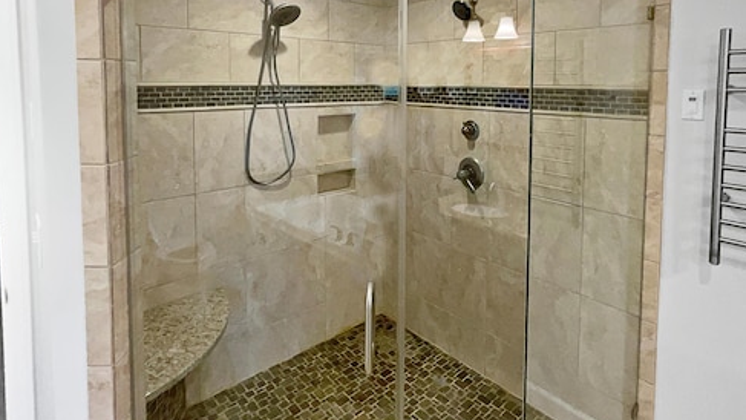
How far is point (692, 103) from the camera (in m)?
1.940
